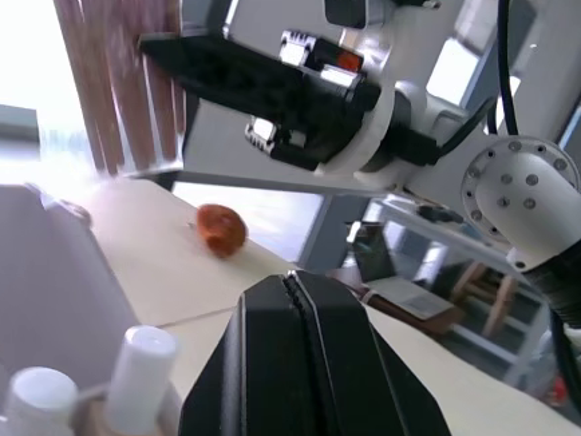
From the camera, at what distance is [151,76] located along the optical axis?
0.788ft

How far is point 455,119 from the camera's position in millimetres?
305

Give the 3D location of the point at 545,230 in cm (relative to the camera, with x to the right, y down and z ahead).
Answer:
(13.4, 0.7, 29.0)

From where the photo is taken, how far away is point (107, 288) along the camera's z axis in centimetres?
26.5

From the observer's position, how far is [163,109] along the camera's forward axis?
0.248 metres

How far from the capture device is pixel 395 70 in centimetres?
27.7

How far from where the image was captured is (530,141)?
0.994ft

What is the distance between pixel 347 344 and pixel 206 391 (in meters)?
0.019

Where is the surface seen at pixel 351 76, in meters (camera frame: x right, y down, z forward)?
(0.030, -0.071, 0.273)

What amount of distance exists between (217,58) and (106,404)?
16.1 cm

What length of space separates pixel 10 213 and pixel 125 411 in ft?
0.468

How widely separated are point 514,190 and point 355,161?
0.088 m

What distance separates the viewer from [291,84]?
10.02 inches

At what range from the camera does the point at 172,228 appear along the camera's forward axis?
0.737m

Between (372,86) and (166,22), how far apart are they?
106 mm

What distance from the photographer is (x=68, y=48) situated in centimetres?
22.2

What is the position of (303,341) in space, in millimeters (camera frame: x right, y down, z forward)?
(2, 17, 71)

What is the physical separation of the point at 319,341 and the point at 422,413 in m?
0.015
